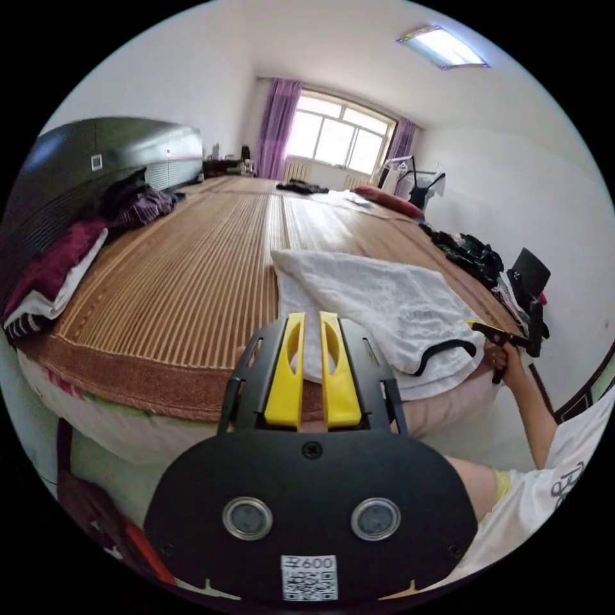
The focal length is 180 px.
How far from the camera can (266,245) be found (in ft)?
1.849

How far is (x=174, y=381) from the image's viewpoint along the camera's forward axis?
8.18 inches

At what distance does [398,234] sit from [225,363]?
129.5 centimetres

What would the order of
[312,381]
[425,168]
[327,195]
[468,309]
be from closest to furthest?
[312,381]
[468,309]
[327,195]
[425,168]

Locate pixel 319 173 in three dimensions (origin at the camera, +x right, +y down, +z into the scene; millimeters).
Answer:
(215, -4063, 4349)

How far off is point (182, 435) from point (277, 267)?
414 millimetres

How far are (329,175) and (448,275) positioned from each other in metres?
5.292

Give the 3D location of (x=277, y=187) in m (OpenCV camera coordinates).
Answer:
(-0.322, -1.184, 1.450)

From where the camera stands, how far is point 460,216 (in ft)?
9.927

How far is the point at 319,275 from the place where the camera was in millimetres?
447

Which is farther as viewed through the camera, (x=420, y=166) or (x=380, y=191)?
(x=420, y=166)

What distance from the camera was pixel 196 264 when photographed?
41.1cm

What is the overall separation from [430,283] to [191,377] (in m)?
0.749

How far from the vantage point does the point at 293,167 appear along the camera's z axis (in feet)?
13.668

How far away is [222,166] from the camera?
2.002 meters

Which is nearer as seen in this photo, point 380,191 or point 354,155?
point 380,191

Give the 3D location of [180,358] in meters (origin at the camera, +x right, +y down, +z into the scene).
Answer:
(-0.208, 0.071, 0.237)

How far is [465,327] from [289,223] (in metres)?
0.804

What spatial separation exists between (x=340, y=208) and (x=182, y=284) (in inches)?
49.17

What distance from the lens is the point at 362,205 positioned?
1549 mm

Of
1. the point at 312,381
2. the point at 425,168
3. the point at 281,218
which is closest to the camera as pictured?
the point at 312,381

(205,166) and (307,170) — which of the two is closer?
(205,166)

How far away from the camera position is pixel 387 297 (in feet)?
1.472
